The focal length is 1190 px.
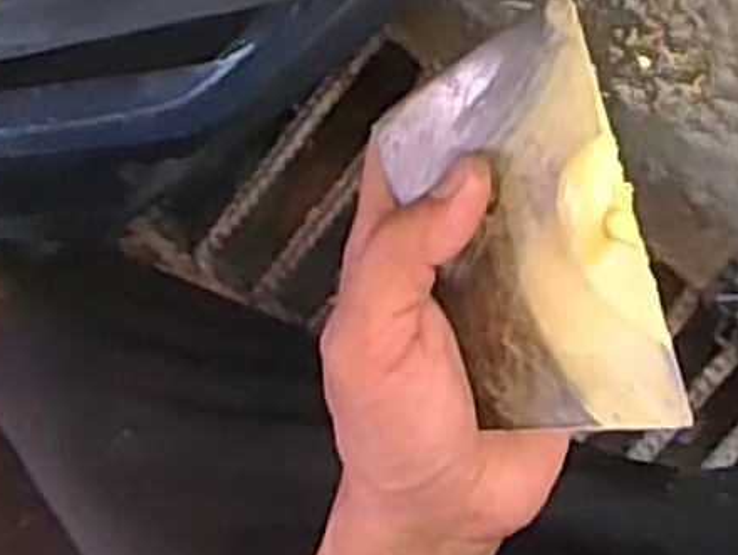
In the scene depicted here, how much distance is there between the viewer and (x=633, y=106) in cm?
83.9

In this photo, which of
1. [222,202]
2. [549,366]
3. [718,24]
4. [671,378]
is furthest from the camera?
[222,202]

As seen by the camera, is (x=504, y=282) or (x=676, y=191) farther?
(x=676, y=191)

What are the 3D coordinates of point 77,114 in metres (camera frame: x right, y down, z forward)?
(-0.144, -0.081, 0.609)

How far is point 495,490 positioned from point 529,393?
40 millimetres

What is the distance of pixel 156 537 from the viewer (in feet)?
2.10

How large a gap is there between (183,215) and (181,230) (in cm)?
1.2

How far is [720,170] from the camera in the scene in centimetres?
83.6

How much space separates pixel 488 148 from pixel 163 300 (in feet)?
1.03

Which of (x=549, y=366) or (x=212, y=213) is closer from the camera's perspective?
(x=549, y=366)

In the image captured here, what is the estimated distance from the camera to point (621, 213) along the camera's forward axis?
1.044 ft

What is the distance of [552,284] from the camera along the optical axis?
0.34m

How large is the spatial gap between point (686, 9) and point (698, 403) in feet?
0.93

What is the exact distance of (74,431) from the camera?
0.63 m

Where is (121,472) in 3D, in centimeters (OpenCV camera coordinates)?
(-12.9, 10.2, 63.1)

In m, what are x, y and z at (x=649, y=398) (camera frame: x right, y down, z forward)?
(0.078, 0.034, 0.325)

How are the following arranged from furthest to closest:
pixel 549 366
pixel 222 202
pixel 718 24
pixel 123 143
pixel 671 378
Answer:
pixel 222 202, pixel 718 24, pixel 123 143, pixel 549 366, pixel 671 378

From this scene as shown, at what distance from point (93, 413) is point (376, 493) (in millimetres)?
293

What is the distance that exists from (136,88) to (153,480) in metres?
0.20

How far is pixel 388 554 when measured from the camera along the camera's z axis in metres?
0.39

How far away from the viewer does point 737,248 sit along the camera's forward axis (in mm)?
841

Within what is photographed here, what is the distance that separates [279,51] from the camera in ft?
1.84
